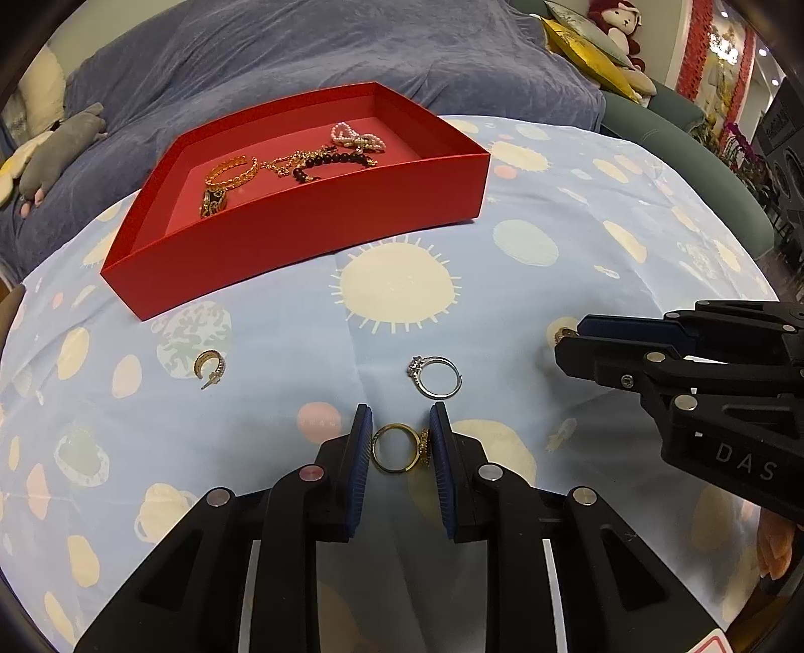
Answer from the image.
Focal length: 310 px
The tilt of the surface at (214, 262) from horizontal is 89°.
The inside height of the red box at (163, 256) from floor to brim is 4.9 centimetres.
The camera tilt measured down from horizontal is 56°.
